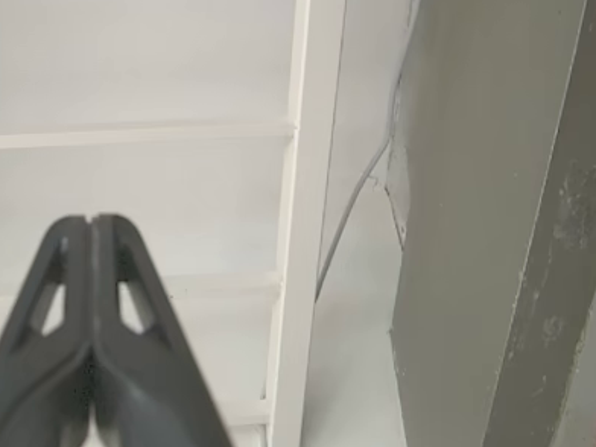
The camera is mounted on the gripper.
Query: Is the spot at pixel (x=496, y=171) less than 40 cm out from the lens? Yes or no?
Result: No.
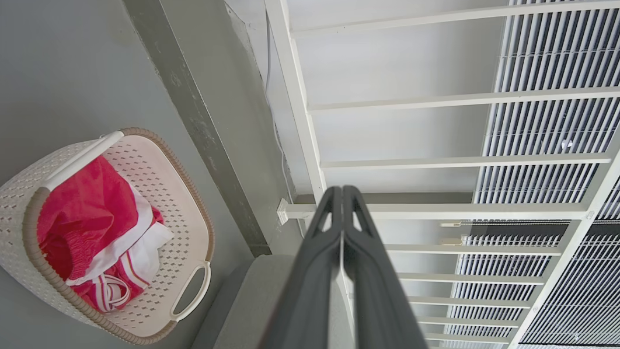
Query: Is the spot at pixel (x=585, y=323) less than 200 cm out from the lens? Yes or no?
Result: Yes.
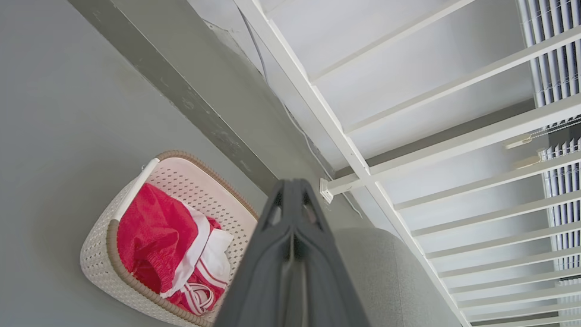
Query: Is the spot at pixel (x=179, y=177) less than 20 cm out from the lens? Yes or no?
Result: No.
